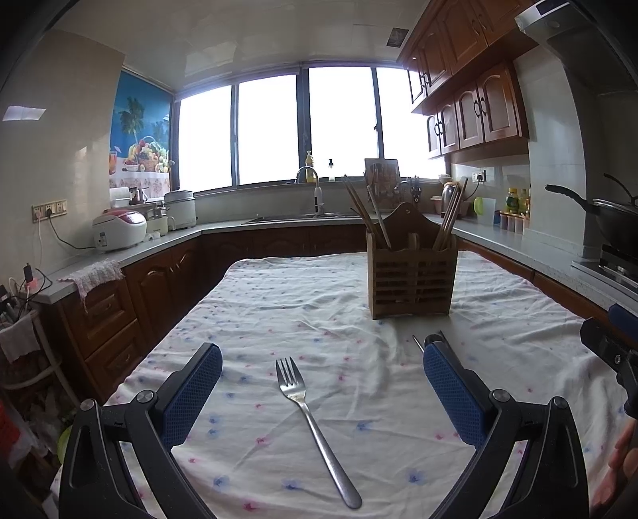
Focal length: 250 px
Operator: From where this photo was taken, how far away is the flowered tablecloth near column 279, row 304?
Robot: roughly 18.9 inches
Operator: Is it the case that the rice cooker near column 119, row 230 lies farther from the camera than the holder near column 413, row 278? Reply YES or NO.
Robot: YES
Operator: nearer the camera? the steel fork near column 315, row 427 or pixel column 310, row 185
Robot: the steel fork near column 315, row 427
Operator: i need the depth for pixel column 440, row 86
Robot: roughly 44.0 inches
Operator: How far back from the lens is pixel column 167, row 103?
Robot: roughly 63.5 inches
